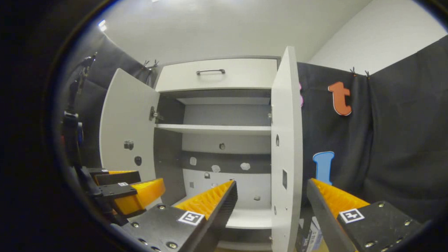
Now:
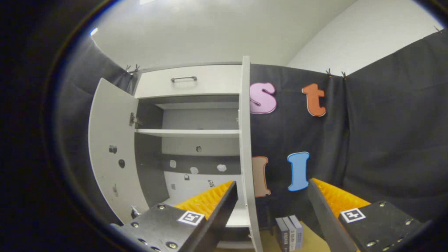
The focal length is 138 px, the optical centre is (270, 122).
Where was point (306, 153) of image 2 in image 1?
[331, 153]
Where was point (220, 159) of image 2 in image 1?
[244, 157]
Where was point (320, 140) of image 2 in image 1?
[345, 140]
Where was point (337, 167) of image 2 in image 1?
[360, 168]
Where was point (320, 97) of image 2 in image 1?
[346, 96]
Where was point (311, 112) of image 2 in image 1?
[337, 111]
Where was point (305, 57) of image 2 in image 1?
[326, 55]
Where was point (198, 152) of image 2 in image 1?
[221, 149]
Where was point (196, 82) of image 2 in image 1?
[224, 75]
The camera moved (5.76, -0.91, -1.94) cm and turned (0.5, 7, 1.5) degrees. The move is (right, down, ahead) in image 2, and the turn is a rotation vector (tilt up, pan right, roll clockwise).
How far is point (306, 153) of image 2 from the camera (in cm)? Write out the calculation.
Match in image 1: (331, 153)
Lens distortion: too large to triangulate
Estimated depth ≈ 82.5 cm
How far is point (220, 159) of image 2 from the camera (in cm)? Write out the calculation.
Match in image 1: (244, 157)
Lens distortion: too large to triangulate
Estimated depth ≈ 69.2 cm
